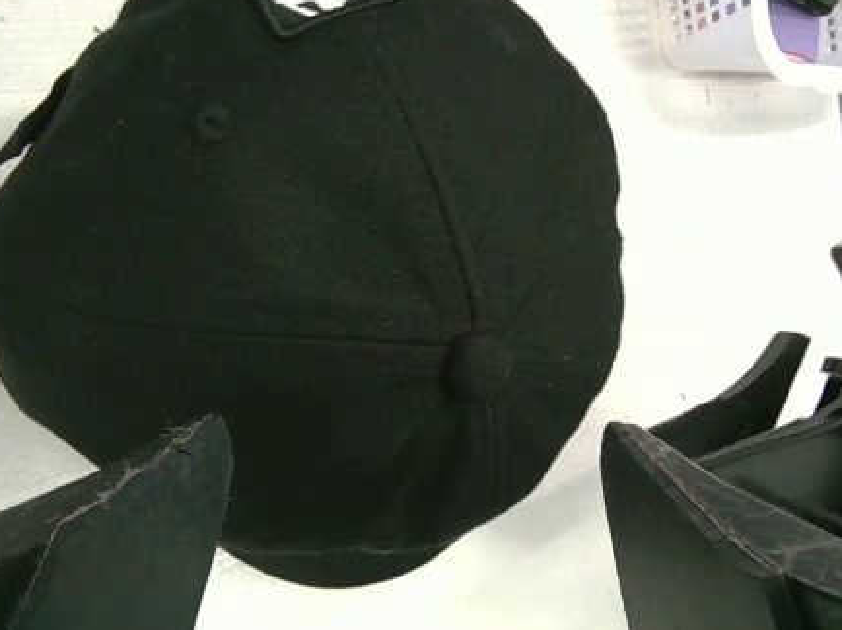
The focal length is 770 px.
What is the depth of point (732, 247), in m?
0.603
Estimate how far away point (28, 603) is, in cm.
7.8
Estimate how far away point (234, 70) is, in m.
0.158
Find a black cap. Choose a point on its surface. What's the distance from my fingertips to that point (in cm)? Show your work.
Where the fingertips would meet: at (412, 439), depth: about 14.9 cm
Black cap: at (306, 209), depth: about 15.9 cm
Ahead = object depth - fingertip depth = 15.9 - 14.9 = 1.0 cm
Right of the fingertips: about -2.3 cm
Down from the fingertips: about -4.7 cm
Distance = sqrt(ahead^2 + right^2 + down^2) = sqrt(1.0^2 + (-2.3)^2 + (-4.7)^2) = 5.3 cm
